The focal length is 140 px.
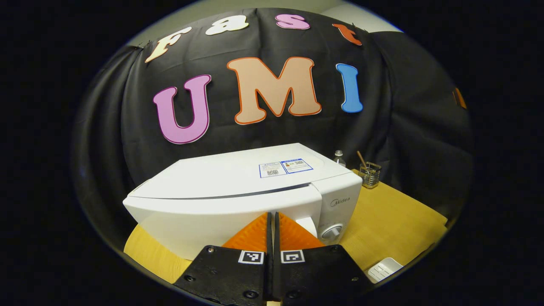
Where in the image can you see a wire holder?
(369, 174)

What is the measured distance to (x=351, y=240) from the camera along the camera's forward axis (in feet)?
0.80

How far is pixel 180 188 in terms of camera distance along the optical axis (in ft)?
0.57

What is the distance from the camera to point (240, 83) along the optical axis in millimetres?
418

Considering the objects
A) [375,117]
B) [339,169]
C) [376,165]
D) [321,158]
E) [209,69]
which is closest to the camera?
[339,169]

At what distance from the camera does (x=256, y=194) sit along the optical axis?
15.2 centimetres

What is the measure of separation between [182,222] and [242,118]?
418 mm

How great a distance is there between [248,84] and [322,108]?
0.30 m

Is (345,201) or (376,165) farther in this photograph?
(376,165)

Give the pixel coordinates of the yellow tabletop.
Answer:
(395, 216)

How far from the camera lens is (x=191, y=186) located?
178mm

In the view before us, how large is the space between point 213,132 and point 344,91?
583 mm

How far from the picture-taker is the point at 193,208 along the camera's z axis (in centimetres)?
12.8

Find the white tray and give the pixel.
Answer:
[382,268]

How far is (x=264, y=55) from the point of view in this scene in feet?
1.32

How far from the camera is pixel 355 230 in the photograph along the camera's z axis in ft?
0.90

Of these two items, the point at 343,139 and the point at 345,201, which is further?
the point at 343,139

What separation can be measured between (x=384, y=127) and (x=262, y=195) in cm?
83.2

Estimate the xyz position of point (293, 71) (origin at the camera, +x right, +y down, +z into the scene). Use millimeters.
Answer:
(83, -364, 425)

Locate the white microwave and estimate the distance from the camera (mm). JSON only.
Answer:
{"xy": [238, 187], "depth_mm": 172}

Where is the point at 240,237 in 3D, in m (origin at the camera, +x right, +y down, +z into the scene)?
(-0.025, 0.074, 0.088)
